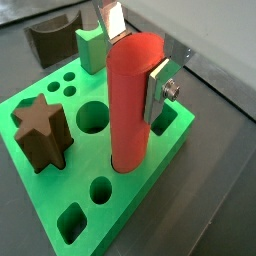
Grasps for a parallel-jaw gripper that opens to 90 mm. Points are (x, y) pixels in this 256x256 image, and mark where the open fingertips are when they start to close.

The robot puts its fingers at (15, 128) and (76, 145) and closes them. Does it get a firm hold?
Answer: Yes

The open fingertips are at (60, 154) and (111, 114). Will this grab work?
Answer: No

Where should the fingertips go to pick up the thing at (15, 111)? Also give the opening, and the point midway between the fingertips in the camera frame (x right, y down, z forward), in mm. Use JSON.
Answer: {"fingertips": [[14, 157], [73, 117]], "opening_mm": 76, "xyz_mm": [-99, 7, 196]}

